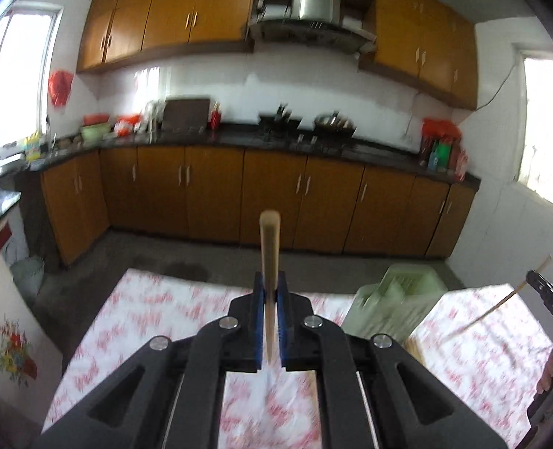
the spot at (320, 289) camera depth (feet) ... 4.3
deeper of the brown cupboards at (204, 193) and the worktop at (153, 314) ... brown cupboards
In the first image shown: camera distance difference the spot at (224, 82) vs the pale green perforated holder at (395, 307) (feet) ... 4.2
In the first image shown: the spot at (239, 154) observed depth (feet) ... 4.2
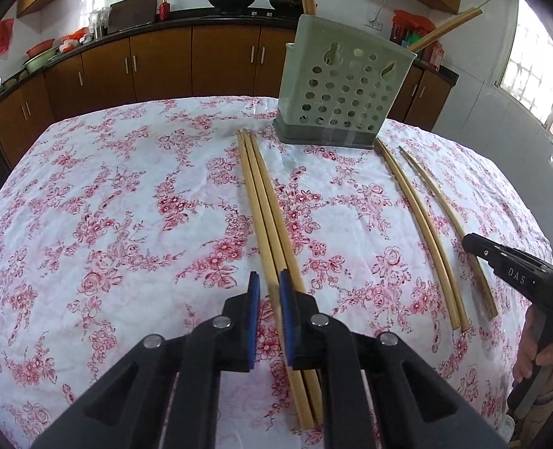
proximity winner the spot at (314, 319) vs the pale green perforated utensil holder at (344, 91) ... spot at (314, 319)
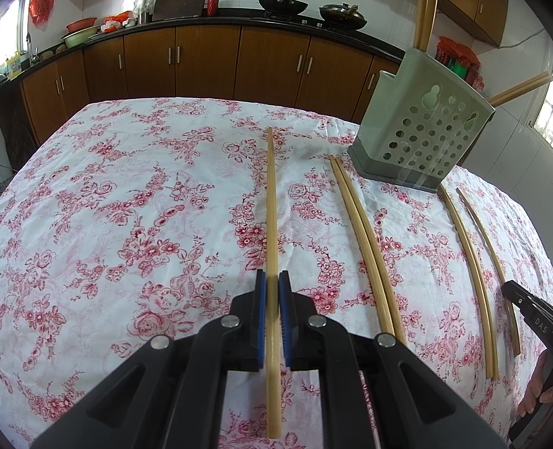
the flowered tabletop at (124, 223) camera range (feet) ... 0.4
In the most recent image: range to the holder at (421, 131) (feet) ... 0.6
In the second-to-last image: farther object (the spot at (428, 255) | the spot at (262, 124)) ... spot at (262, 124)
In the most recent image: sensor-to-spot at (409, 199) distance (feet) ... 0.7
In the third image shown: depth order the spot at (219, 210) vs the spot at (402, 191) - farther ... spot at (402, 191)
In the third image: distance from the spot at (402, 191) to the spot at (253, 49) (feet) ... 3.9
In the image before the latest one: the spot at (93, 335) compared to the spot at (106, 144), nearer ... spot at (93, 335)
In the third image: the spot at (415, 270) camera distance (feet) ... 0.5
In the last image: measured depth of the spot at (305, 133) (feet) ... 0.8
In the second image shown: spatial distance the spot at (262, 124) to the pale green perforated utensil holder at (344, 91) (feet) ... 0.4
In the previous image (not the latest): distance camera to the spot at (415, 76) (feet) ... 3.6
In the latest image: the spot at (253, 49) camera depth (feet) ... 3.1
